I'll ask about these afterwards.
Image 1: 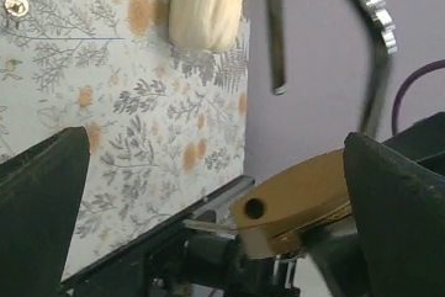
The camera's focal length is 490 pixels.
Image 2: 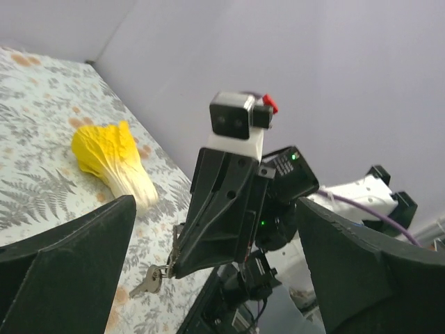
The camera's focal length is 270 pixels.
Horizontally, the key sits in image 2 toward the left.
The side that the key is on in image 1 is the left.
